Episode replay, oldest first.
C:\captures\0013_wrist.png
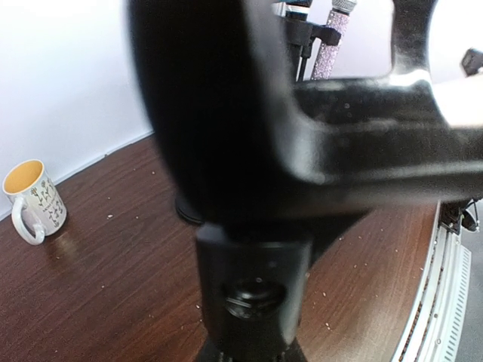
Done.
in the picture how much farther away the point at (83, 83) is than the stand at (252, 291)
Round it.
38 cm

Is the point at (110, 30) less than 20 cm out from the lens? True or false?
false

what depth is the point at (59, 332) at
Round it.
26 cm

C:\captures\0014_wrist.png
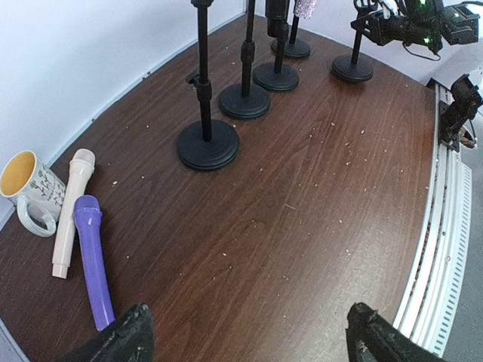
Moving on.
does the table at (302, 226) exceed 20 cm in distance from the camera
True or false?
true

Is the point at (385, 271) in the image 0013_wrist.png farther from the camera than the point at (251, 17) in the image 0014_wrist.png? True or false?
true

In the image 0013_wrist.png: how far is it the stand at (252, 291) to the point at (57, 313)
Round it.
40 cm

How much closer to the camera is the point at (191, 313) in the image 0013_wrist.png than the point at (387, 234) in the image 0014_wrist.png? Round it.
6 cm

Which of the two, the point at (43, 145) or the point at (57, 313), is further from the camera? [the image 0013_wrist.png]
the point at (43, 145)

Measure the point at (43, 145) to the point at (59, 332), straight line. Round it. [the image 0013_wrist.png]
38 cm

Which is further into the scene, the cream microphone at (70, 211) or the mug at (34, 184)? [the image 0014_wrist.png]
the cream microphone

